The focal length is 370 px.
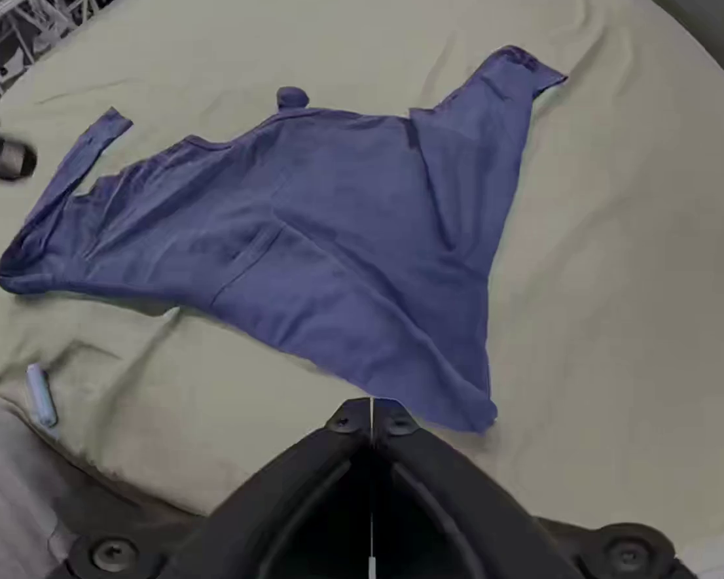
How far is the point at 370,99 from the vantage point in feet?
1.39

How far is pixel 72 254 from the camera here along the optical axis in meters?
0.34

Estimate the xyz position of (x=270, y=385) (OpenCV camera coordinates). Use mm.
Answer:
(-72, 76, 284)

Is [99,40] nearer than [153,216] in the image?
No

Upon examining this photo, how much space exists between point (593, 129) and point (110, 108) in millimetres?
742

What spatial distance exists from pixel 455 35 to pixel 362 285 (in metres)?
0.48

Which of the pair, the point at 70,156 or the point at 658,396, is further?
the point at 70,156

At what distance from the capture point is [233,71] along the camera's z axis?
493mm

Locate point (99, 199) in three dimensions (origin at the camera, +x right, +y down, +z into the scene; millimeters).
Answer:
(-322, -100, 373)

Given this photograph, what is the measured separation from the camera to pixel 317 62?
18.86 inches

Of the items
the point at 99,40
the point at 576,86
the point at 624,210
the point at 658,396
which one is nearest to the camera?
the point at 658,396

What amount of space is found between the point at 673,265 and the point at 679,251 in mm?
23

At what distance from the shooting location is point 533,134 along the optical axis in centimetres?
37.5

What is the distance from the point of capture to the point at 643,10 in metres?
0.59

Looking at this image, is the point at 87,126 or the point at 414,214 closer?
the point at 414,214

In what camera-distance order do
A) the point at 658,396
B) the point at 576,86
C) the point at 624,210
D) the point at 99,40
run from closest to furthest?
1. the point at 658,396
2. the point at 624,210
3. the point at 576,86
4. the point at 99,40

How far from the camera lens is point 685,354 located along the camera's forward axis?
0.808ft

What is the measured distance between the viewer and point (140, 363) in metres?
0.29

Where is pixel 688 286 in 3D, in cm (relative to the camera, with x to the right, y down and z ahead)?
(31.6, 0.9, 27.2)

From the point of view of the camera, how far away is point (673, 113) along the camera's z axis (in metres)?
0.39

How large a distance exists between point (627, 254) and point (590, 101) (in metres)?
0.25

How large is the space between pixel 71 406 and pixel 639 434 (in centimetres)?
49.5

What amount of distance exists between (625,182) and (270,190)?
0.39m
